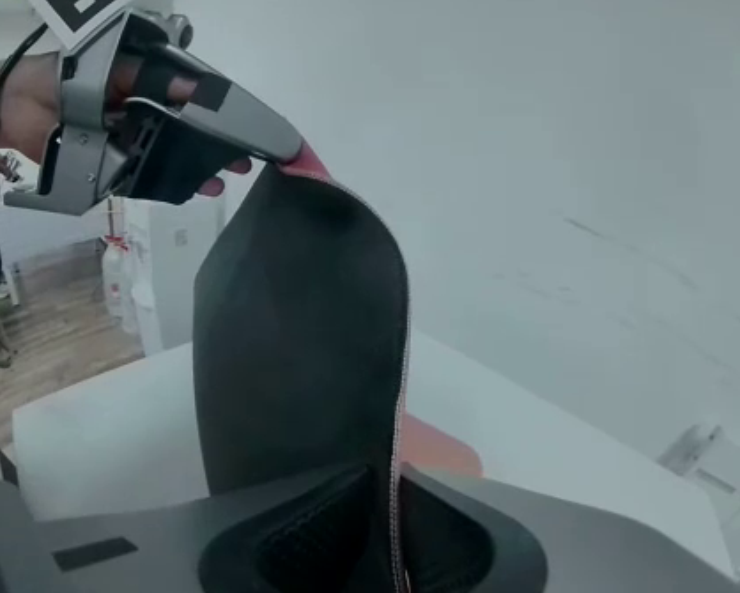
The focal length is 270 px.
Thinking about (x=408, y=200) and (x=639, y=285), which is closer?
(x=639, y=285)

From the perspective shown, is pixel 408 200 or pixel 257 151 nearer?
pixel 257 151

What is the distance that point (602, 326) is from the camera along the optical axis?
452mm

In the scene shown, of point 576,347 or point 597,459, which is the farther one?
point 576,347

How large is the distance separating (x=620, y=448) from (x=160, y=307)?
1384 mm

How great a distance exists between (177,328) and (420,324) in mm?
970

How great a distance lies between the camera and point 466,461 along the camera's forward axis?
9.92 inches

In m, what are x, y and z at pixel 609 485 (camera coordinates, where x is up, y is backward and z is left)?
(-0.254, -0.231, -0.331)

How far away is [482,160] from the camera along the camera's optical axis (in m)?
0.526

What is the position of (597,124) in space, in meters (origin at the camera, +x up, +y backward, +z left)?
(0.360, -0.388, -0.439)

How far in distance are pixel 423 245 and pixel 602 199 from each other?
1.317ft

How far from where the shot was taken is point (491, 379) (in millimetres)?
425

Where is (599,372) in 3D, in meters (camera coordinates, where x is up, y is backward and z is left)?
(-0.160, -0.466, -0.516)

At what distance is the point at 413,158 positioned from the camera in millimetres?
603

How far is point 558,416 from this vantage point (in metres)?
0.361

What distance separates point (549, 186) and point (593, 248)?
15.5 centimetres

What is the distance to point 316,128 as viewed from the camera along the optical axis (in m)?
0.718

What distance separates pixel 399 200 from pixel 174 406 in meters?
0.600

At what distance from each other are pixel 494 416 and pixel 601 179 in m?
0.503

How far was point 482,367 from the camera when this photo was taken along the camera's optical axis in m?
0.459

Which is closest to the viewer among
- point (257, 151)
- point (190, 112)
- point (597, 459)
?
point (190, 112)

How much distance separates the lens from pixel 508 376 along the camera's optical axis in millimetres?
581

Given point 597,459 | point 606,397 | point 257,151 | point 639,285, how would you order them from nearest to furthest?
point 257,151 → point 597,459 → point 639,285 → point 606,397
